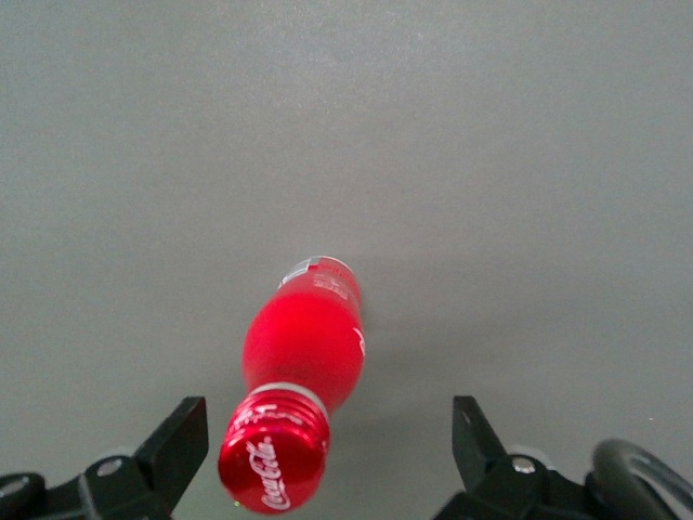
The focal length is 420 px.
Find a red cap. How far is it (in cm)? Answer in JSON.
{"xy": [275, 444], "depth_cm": 9.4}
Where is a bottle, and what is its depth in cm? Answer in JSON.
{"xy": [304, 349], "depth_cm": 13.7}
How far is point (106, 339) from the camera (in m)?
0.29
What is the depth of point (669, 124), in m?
0.28
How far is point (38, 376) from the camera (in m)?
0.29
